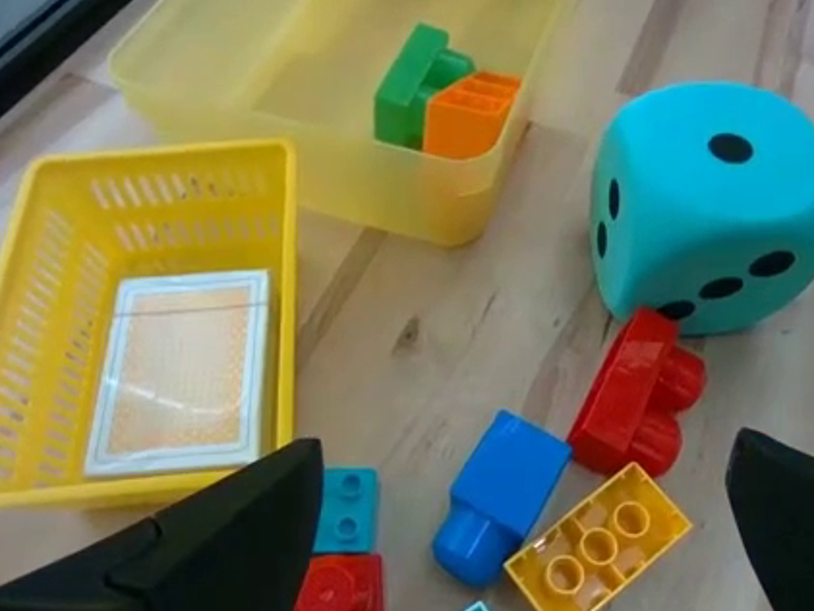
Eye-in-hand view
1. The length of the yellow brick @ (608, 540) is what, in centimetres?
6.4 cm
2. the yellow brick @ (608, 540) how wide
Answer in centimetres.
3.1 cm
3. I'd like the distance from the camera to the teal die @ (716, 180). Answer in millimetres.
231 mm
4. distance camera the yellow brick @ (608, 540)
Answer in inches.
8.9 in
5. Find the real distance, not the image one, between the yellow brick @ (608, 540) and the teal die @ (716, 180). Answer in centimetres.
13.8 cm
